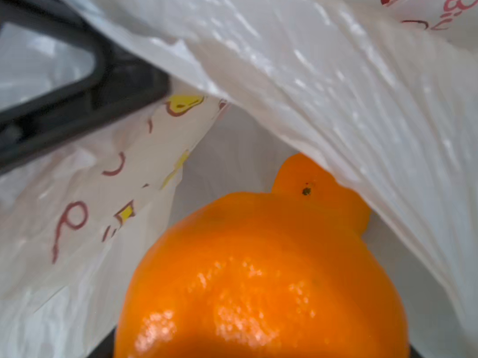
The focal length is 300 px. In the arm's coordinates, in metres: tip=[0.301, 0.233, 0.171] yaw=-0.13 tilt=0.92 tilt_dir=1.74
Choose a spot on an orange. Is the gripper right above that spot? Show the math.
Orange: at (260, 303)
Where the gripper would land: (253, 324)
Gap right in the image ≈ 0.016 m
Gap up in the image ≈ 0.007 m
Image right, in the arm's axes = (cos(yaw), sin(yaw)) = (cos(-0.13), sin(-0.13)) = (0.992, -0.130)
Image up, in the arm's axes = (-sin(yaw), cos(yaw)) = (0.130, 0.992)
Move = gap right × image right + gap up × image up = 0.016 × (0.992, -0.130) + 0.007 × (0.130, 0.992) = (0.017, 0.005) m
New position = tip + move = (0.301, 0.233) + (0.017, 0.005) = (0.318, 0.238) m
Distance to move = √(0.017² + 0.005²) = 0.018 m
Lined up (within 0.02 m)? 0.018 < 0.02, so yes
